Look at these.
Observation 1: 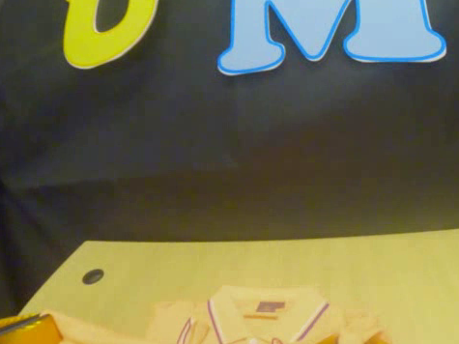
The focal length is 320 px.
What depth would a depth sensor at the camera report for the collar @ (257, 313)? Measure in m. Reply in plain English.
Its depth is about 0.399 m.
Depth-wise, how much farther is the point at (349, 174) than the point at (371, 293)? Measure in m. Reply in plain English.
Close to 0.106 m.
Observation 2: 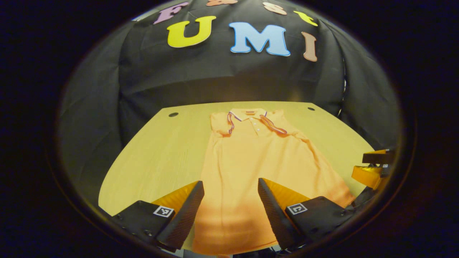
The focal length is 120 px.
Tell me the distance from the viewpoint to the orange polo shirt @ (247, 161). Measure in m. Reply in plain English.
Depth: 0.290 m.
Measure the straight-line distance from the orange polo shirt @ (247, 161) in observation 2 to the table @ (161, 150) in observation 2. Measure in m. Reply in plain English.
Approximately 0.281 m.
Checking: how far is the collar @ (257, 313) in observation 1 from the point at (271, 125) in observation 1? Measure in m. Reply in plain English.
They're about 0.327 m apart.
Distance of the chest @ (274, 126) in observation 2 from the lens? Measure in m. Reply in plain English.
It's about 0.394 m away.
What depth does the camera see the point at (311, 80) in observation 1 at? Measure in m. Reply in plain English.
Around 0.446 m.
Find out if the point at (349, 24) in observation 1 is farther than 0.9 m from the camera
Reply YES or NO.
NO
